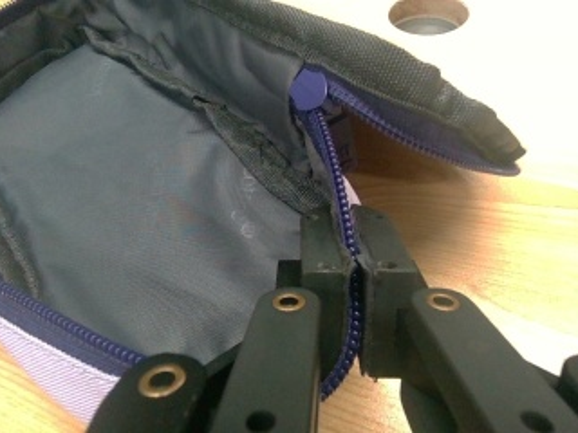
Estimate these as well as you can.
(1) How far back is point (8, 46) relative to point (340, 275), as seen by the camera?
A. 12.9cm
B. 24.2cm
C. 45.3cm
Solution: A
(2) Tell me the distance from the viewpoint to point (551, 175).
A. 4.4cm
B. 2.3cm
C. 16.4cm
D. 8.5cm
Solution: C
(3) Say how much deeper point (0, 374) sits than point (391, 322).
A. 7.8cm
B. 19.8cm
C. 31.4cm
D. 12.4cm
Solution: A
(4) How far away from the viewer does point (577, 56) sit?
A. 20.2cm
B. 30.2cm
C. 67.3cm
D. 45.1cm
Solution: A
